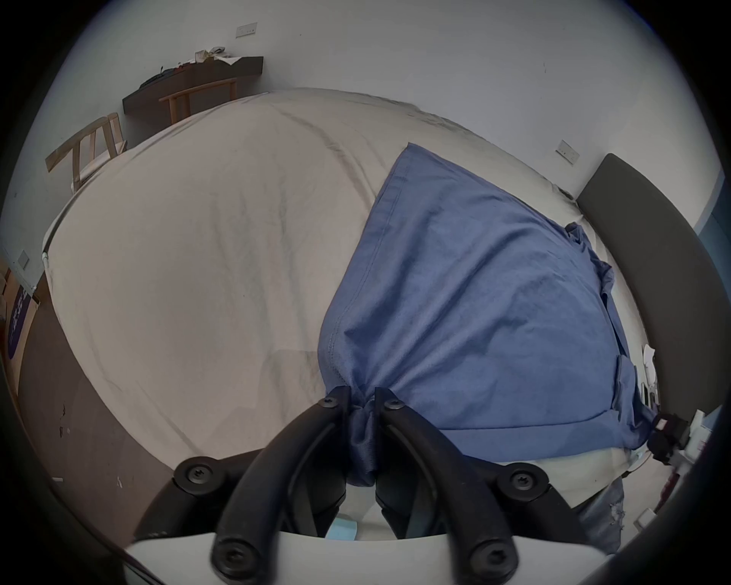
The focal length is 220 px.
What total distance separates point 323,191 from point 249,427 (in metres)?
0.241

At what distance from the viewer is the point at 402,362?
0.472 feet

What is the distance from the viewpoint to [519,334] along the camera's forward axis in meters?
0.179

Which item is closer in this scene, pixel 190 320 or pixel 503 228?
pixel 190 320

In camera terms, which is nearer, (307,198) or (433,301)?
(433,301)

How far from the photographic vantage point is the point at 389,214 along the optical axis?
23.1cm

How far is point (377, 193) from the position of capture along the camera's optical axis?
0.254 metres

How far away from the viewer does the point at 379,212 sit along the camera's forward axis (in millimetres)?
229

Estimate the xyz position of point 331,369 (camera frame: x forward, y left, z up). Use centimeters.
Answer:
(13.0, 2.2, -4.8)

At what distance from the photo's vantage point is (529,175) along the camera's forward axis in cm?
72.8

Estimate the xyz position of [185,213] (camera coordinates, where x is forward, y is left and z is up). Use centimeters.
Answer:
(17.8, 20.4, 9.1)

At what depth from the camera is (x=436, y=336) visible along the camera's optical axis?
0.533ft

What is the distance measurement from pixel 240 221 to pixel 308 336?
5.46 inches

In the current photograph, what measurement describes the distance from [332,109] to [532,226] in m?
0.666

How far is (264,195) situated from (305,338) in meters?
0.174

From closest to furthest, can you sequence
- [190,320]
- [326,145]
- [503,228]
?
[190,320] → [503,228] → [326,145]

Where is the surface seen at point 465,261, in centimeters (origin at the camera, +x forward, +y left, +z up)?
(21.3, -10.5, 3.4)

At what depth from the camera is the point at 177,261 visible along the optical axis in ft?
0.482

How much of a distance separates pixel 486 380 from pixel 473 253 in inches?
5.53

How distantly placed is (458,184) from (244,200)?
336mm

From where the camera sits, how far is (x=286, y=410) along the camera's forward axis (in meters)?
0.113

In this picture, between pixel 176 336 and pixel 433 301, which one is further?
pixel 433 301

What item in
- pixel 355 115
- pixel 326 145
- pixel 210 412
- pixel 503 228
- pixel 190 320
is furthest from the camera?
pixel 355 115
